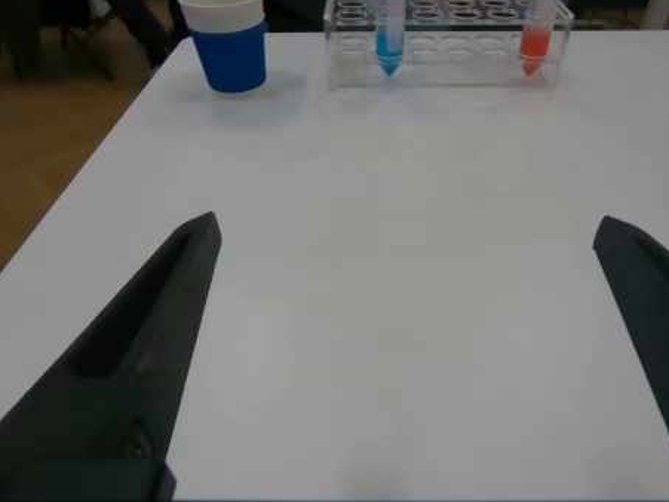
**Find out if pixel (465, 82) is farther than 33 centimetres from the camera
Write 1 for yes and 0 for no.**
1

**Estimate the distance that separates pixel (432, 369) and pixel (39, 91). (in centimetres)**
250.1

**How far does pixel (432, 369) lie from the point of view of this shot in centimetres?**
25.4

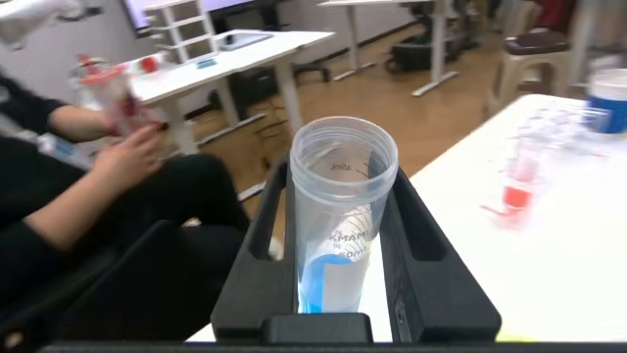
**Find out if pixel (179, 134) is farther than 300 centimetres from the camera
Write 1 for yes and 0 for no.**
0

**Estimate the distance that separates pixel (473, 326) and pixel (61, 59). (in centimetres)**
298.8

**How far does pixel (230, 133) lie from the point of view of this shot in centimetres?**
259.0

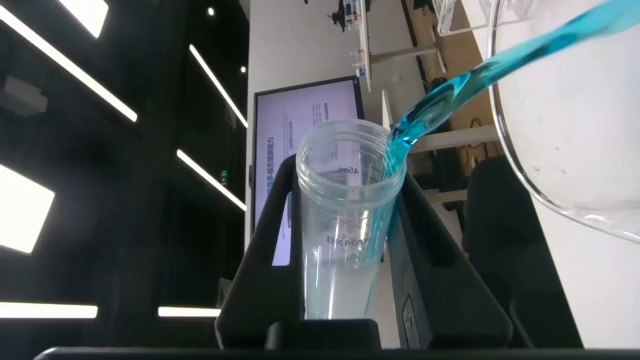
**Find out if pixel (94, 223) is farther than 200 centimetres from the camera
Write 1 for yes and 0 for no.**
1

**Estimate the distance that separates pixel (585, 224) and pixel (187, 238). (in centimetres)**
489.2

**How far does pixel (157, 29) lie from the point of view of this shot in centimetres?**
444.8

